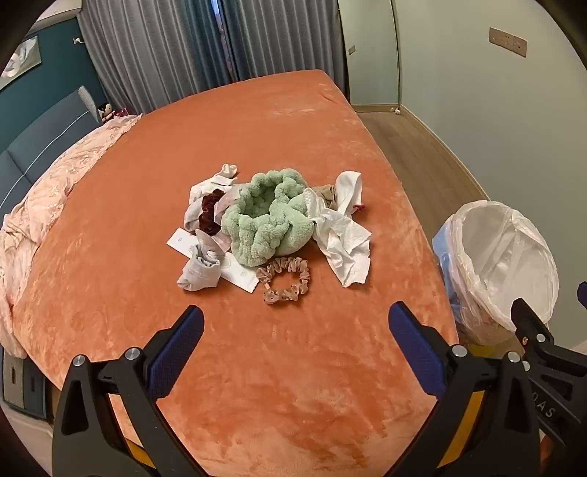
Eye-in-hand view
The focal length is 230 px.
Input: Which is at a greater distance from the camera, the spot at pixel (325, 124) or the spot at pixel (380, 221)? Tell me briefly.
Output: The spot at pixel (325, 124), by depth.
Input: I need to know: is the spot at pixel (251, 254) nearer the camera than the spot at pixel (257, 207) is?
Output: Yes
Input: What distance separates the spot at pixel (330, 309) from the camera? (in cm) Answer in a sentence.
Output: It's 27.5 cm away.
Input: If you stretched a string from the spot at pixel (325, 124) straight to the spot at pixel (380, 221), how long would it be? (in cm) Tell me briefly.
Output: Somewhere around 39.5 cm.
Input: Which is farther out, the spot at pixel (217, 283) or the spot at pixel (126, 136)? Tell me briefly.
Output: the spot at pixel (126, 136)
